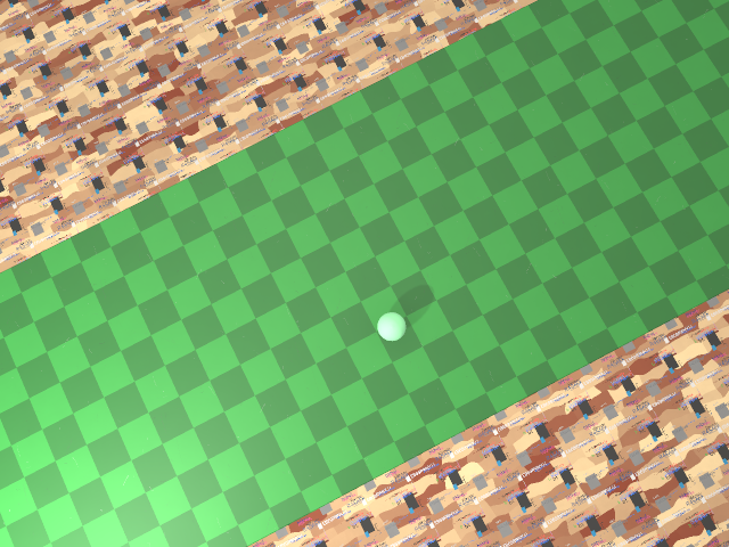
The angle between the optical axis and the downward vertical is 6°.
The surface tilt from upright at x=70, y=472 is 90°.
